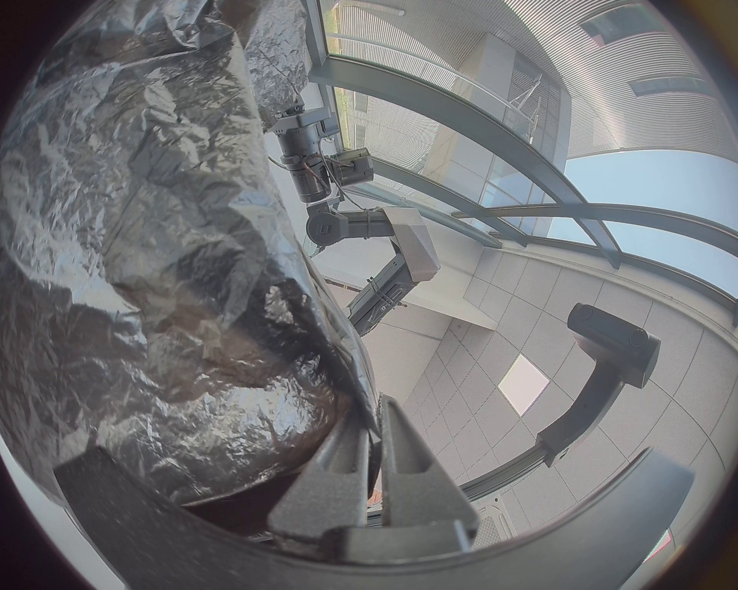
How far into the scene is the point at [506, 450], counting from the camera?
About 76.8in.

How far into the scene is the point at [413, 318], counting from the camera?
About 169.4in.

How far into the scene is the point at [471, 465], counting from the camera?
About 93.5in.

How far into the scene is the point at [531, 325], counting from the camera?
About 92.6in.

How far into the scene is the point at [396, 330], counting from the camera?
About 170.7in.

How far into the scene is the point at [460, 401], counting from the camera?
About 128.8in.

